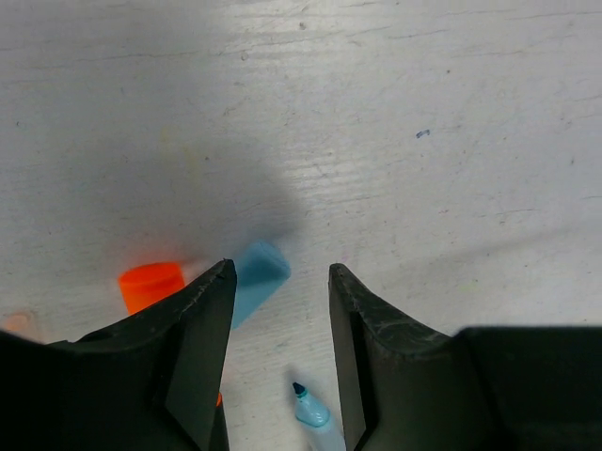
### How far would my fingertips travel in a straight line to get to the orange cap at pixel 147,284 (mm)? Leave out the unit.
56

